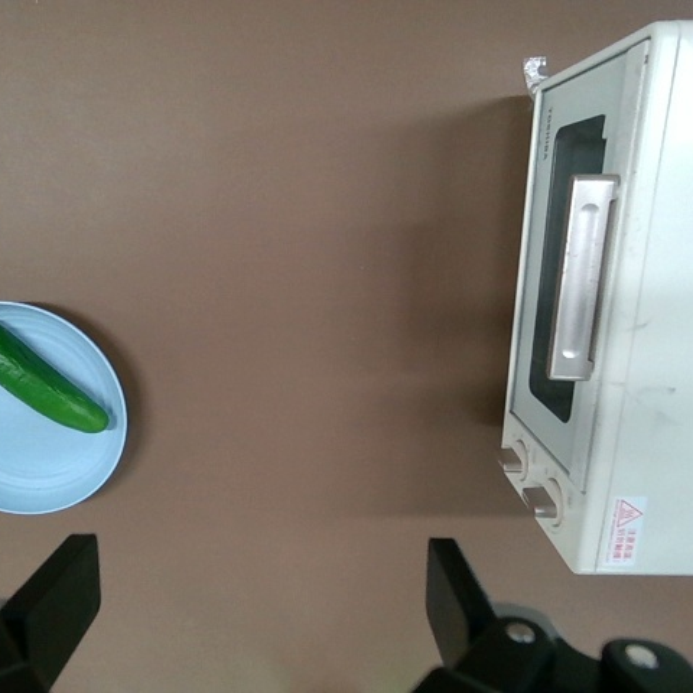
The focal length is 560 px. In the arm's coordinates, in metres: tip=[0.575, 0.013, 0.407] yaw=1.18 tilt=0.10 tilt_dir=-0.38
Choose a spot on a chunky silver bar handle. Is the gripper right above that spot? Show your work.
Chunky silver bar handle: at (578, 276)
Where the gripper would land: (299, 306)
Offset right in the image ≈ 0.183 m
Offset up in the image ≈ 0.047 m
Image right, in the arm's axes = (cos(yaw), sin(yaw)) = (cos(1.18), sin(1.18)) = (0.381, 0.925)
Image up, in the arm's axes = (-sin(yaw), cos(yaw)) = (-0.925, 0.381)
Move = offset right × image right + offset up × image up = 0.183 × (0.381, 0.925) + 0.047 × (-0.925, 0.381) = (0.026, 0.187) m
Target = tip + move = (0.575, 0.013) + (0.026, 0.187) = (0.601, 0.200) m
Length of the move = √(0.026² + 0.187²) = 0.189 m
Lined up (within 0.02 m)? 0.189 ≥ 0.02, so no
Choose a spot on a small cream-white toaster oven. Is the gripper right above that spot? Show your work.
Small cream-white toaster oven: at (685, 276)
Where the gripper would land: (299, 306)
Offset right in the image ≈ 0.241 m
Offset up in the image ≈ 0.048 m
Image right, in the arm's axes = (cos(yaw), sin(yaw)) = (cos(1.18), sin(1.18)) = (0.381, 0.925)
Image up, in the arm's axes = (-sin(yaw), cos(yaw)) = (-0.925, 0.381)
Move = offset right × image right + offset up × image up = 0.241 × (0.381, 0.925) + 0.048 × (-0.925, 0.381) = (0.047, 0.241) m
Target = tip + move = (0.575, 0.013) + (0.047, 0.241) = (0.622, 0.254) m
Length of the move = √(0.047² + 0.241²) = 0.246 m
Lined up (within 0.02 m)? 0.246 ≥ 0.02, so no
